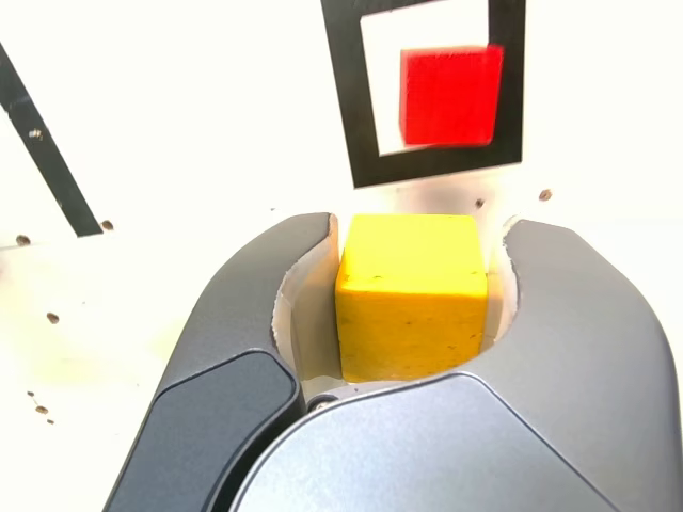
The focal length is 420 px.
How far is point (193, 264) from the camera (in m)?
0.285
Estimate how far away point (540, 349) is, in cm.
6.5
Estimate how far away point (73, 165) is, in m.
0.253
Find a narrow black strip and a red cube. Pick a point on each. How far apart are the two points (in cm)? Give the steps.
Narrow black strip: pixel (62, 191), depth ≈ 26.2 cm
Red cube: pixel (449, 84), depth ≈ 18.2 cm
Offset across the image ≈ 22.7 cm
Depth offset = 26.2 - 18.2 = 8.0 cm
Total distance = sqrt(offset across the image^2 + depth offset^2) = sqrt(22.7^2 + 8.0^2) = 24.1 cm
